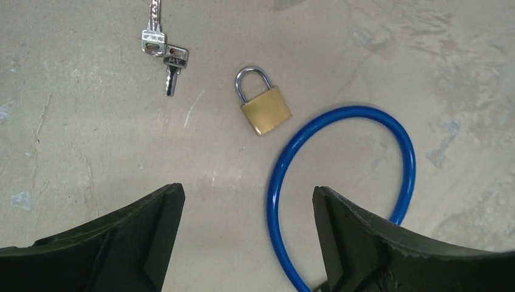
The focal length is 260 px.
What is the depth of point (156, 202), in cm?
11.0
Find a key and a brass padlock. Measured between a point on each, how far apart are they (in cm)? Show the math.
Key: at (152, 36), depth ~ 20.2 cm
Brass padlock: at (267, 111), depth ~ 22.9 cm
Difference in the image plane ~ 10.5 cm
Depth difference = 22.9 - 20.2 = 2.7 cm
Distance = sqrt(difference in the image plane**2 + depth difference**2) = sqrt(10.5**2 + 2.7**2) = 10.8 cm
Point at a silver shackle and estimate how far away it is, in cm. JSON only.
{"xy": [249, 69], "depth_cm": 22.5}
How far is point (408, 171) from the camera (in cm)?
29.2
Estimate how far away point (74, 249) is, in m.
0.062
